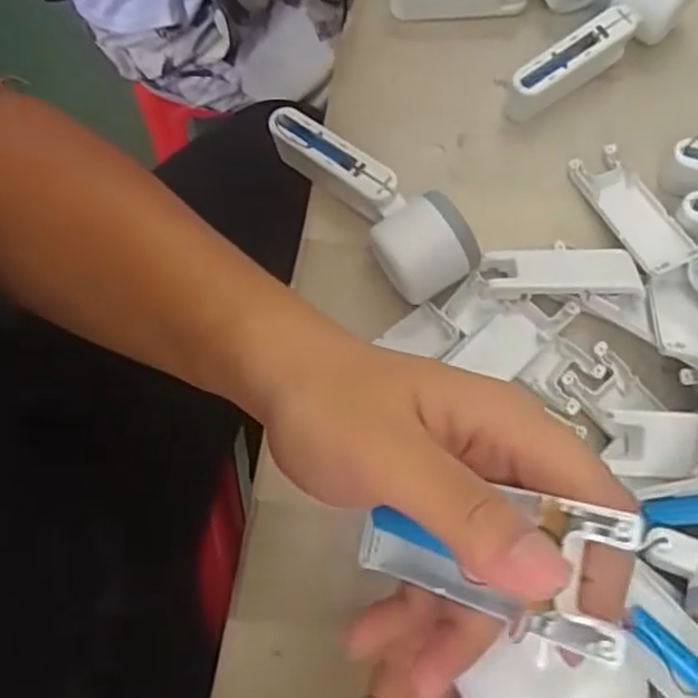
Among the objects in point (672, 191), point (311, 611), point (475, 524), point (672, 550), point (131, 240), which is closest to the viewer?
point (475, 524)

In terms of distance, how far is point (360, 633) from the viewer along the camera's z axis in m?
0.246

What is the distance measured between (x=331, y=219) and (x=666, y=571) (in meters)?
0.299

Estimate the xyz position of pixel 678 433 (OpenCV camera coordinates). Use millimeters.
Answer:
(190, 49, 397)

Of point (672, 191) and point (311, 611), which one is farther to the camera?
point (672, 191)

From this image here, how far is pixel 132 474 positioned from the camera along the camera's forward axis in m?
0.447

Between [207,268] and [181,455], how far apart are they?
201 mm

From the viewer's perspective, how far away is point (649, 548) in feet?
1.255

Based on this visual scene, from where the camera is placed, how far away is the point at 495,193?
19.13 inches

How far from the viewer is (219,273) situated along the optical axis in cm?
28.3

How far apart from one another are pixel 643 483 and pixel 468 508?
0.824 ft

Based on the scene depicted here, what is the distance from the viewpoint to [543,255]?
1.489 feet

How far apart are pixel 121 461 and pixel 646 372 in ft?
1.116

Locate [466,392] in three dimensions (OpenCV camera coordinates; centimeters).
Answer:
(3.8, 1.4, 22.7)

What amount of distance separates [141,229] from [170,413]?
0.174 metres

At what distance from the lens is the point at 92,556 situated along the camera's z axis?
43.8 cm

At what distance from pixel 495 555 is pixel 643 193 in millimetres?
361

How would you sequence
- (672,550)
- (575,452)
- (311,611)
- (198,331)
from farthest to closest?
(311,611) → (672,550) → (198,331) → (575,452)

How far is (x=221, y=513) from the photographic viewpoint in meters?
0.452

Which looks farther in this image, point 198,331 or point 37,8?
point 37,8

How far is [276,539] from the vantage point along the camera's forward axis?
434 millimetres

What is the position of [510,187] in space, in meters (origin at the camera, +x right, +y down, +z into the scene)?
(0.116, -0.117, 0.486)

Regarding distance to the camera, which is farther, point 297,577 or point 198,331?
point 297,577
